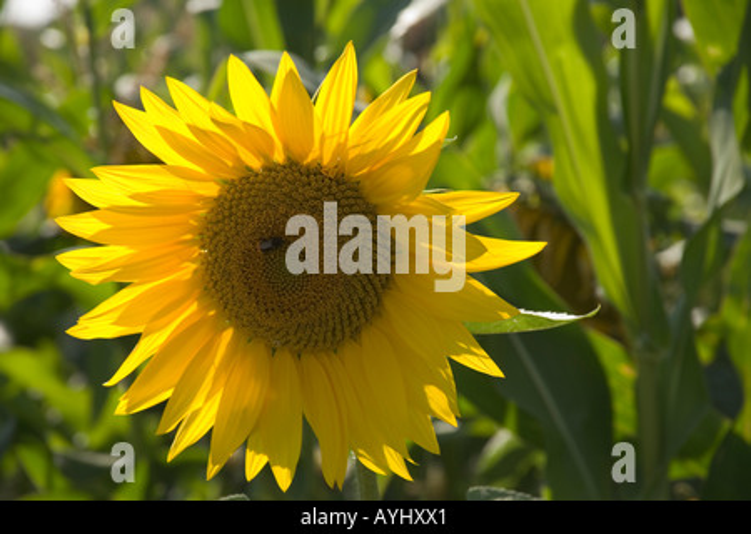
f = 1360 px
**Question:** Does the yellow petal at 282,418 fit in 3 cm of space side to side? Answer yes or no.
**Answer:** yes

